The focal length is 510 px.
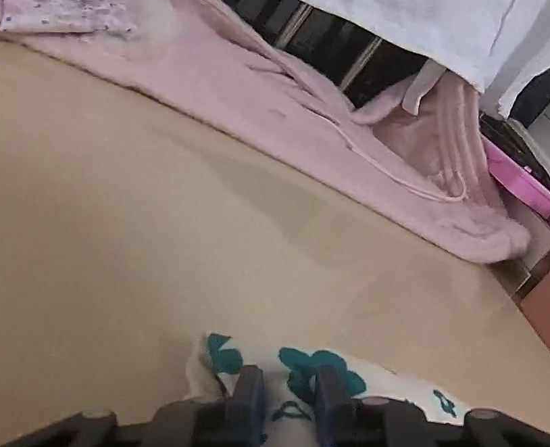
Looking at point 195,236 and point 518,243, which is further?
point 518,243

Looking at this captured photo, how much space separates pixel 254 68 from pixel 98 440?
0.641 m

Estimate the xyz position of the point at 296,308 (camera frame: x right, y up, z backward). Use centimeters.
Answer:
(1.2, -4.9, -29.0)

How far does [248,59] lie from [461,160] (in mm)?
353

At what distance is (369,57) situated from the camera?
0.792 meters

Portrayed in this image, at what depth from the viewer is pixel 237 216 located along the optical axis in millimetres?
342

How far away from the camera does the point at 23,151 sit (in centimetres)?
25.4

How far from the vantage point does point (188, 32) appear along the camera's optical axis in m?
0.550

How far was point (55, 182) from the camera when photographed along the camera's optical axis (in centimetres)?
25.0

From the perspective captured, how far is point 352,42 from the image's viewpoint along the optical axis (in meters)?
0.788

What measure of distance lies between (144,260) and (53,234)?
47mm

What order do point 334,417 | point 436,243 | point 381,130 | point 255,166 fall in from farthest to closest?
point 381,130, point 436,243, point 255,166, point 334,417

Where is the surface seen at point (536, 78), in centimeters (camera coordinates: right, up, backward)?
(49.5, 28.5, -84.6)

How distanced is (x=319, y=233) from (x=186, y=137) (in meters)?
0.132

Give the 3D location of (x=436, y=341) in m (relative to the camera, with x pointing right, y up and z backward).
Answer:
(0.124, -0.090, -0.368)

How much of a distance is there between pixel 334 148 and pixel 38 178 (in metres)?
0.421

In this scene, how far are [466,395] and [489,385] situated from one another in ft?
0.171

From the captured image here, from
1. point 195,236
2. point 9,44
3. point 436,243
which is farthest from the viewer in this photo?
point 436,243

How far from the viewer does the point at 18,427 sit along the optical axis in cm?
13.5

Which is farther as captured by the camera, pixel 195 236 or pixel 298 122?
pixel 298 122

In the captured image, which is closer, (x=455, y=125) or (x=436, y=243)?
(x=436, y=243)

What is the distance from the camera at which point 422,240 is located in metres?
0.571

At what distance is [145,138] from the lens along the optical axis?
0.356 meters
